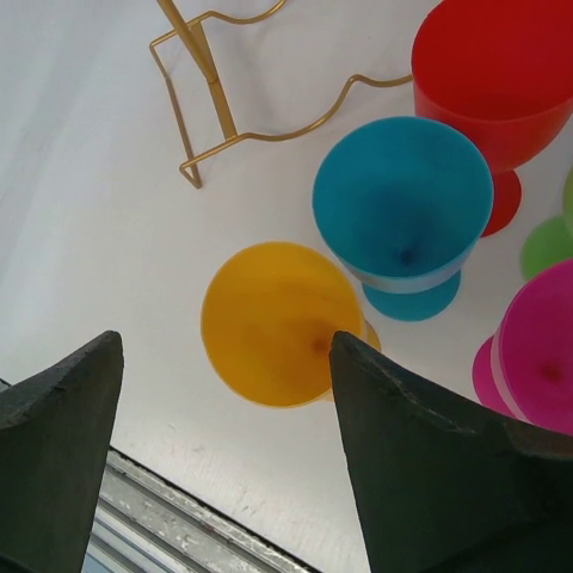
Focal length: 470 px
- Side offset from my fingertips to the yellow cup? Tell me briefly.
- Maybe 3.2 cm to the right.
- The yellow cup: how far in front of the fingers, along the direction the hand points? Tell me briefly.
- Roughly 9.2 cm ahead of the tips.
